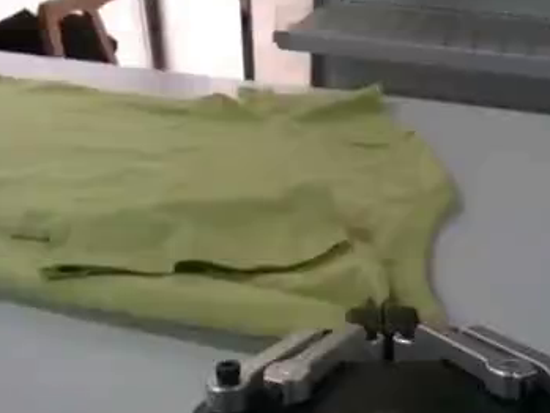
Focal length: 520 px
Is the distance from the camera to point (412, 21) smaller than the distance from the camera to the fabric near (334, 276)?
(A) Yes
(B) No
B
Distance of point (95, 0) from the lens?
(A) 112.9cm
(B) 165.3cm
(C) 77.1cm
B
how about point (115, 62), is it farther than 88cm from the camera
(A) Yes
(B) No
A
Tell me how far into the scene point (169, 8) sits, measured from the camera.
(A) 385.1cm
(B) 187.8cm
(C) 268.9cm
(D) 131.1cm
B
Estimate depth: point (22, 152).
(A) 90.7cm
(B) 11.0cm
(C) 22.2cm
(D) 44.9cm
D
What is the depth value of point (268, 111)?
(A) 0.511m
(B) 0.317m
A
